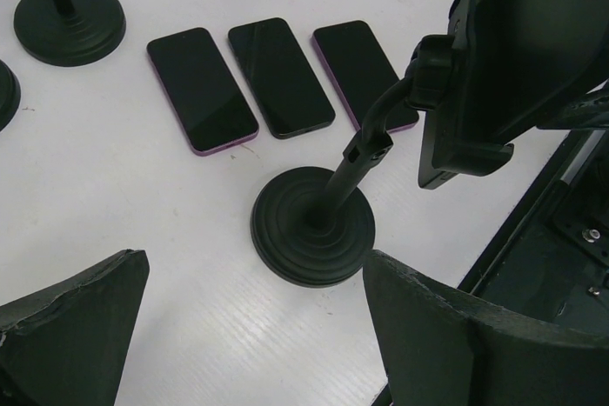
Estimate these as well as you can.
**Is the gripper's horizontal pixel coordinate larger or smaller than the black phone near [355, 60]'s, when x is measured from the left edge of the camera image?**
smaller

**If the camera pans left, will the black metal stand near [70, 30] drift toward the middle of the frame?**
yes

**If the gripper's shell got scuffed by the black phone, which side, left or right in the camera's view, would the scuff most likely be on?**
right

